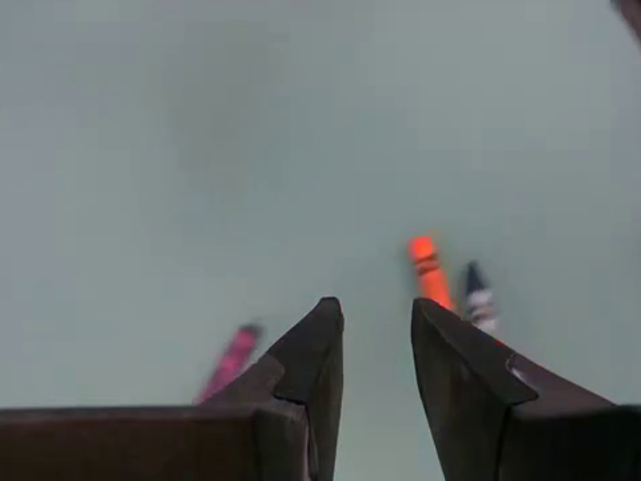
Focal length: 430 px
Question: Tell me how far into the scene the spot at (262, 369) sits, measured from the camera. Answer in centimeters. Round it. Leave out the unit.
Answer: 7

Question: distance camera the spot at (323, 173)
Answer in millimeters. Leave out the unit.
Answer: 206

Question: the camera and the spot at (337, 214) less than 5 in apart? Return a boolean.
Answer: false

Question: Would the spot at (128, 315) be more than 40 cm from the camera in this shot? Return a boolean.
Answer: false

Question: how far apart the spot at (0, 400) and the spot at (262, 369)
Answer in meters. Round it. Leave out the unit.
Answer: 0.21

